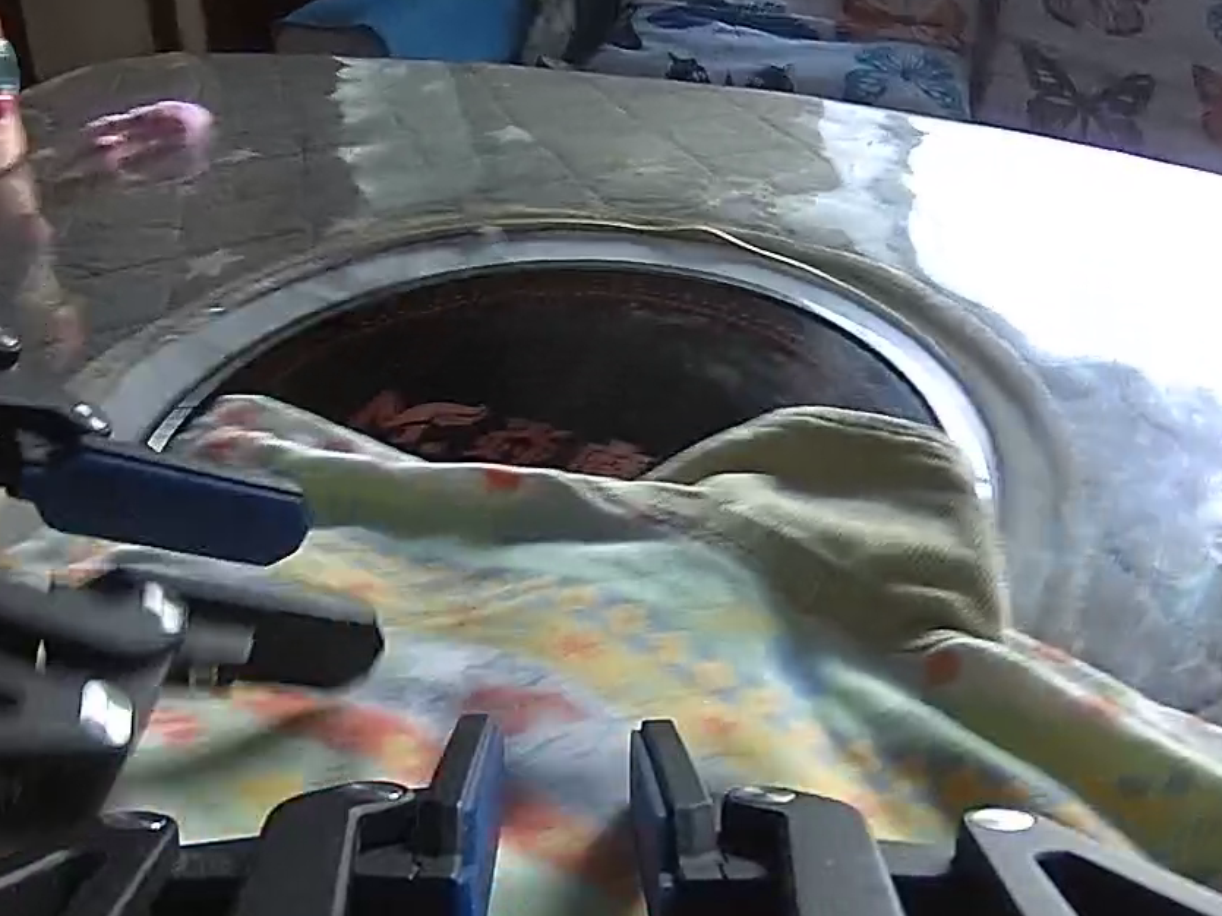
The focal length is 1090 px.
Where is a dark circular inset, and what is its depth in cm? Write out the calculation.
Location: (548, 363)
Opposite edges: (262, 348), (916, 389)
Size in pixels = √((916 − 262)² + (389 − 348)²) = 655 px
Actual size ≈ 21.3 cm
Distance from the camera = focal length × actual size ÷ size in pixels = 1090 × 21.3 ÷ 655 = 35.4 cm
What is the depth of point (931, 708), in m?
0.19
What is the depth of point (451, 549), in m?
0.23
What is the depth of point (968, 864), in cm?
8.5
